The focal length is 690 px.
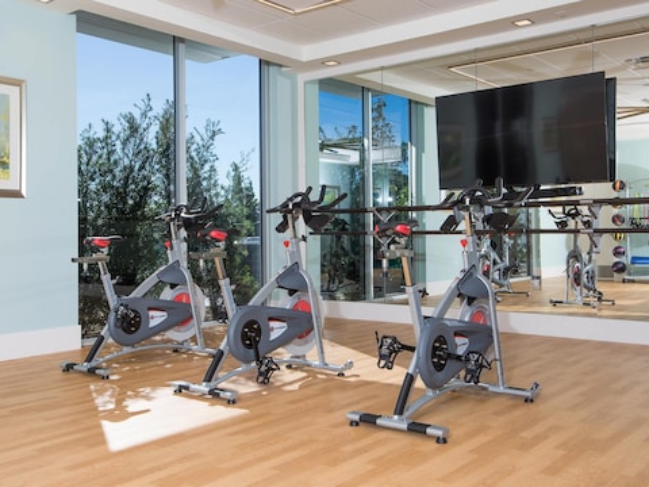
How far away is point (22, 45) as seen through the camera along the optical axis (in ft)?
16.9

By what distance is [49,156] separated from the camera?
5.30m

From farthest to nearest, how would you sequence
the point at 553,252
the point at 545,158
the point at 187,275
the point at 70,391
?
1. the point at 553,252
2. the point at 545,158
3. the point at 187,275
4. the point at 70,391

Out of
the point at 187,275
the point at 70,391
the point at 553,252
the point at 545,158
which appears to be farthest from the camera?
the point at 553,252

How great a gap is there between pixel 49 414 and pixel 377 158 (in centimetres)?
466

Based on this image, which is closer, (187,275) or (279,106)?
(187,275)

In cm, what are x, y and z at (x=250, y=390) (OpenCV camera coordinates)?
(-42, 84, 395)

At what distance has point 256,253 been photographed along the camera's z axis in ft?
23.7

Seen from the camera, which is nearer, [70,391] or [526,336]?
[70,391]

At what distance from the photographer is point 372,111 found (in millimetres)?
7292

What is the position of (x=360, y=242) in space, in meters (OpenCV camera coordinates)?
(0.38, -0.01, 7.40)

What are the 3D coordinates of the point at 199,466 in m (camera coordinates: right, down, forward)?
(-0.48, 0.85, 2.65)

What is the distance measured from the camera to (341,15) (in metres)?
6.08

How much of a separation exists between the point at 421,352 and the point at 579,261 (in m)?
3.62

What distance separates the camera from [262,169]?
7.32m

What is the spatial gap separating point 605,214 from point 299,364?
9.73 feet

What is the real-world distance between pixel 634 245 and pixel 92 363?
455 centimetres

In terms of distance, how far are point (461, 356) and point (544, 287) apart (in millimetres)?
3299

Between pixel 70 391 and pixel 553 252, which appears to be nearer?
pixel 70 391

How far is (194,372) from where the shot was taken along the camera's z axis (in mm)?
4479

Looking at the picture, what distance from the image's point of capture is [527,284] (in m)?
6.59

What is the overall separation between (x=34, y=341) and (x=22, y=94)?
72.9 inches

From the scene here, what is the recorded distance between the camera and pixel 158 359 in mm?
4982
